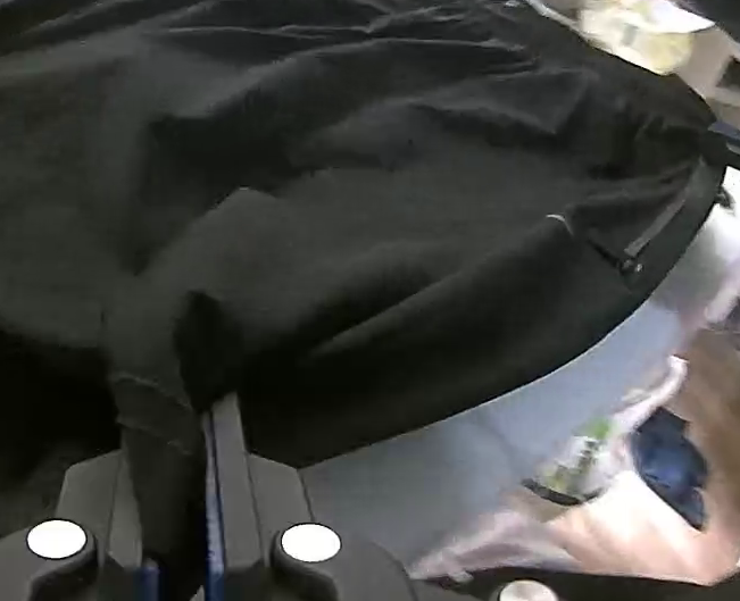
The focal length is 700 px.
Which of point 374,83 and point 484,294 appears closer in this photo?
point 484,294

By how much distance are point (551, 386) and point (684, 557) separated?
1.176 meters

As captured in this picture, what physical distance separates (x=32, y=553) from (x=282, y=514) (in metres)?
0.033

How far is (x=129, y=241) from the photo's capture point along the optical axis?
213 millimetres

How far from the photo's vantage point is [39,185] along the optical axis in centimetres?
21.7

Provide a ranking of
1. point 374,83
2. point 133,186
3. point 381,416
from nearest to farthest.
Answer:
point 381,416 < point 133,186 < point 374,83

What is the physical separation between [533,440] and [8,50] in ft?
0.934

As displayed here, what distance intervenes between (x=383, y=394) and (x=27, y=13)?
258mm

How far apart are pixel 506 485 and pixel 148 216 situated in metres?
0.161

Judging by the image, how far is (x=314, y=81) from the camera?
1.045ft

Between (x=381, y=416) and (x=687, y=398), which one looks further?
(x=687, y=398)

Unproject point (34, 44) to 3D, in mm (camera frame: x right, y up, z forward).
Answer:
(-153, 120, 284)

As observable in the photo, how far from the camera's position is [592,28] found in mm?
571

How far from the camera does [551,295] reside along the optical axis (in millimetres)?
206

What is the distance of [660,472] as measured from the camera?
130.2cm

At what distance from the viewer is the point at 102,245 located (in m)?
0.208

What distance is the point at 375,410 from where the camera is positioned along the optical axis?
0.556 feet

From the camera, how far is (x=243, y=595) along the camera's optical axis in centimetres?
7.5

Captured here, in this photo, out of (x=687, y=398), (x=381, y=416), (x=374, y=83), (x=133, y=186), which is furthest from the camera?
(x=687, y=398)

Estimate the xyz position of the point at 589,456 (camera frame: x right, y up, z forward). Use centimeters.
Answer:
(27.5, -18.9, 81.3)

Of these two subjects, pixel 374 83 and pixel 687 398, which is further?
pixel 687 398

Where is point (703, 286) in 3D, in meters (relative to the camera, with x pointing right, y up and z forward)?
(0.209, 0.003, 0.399)
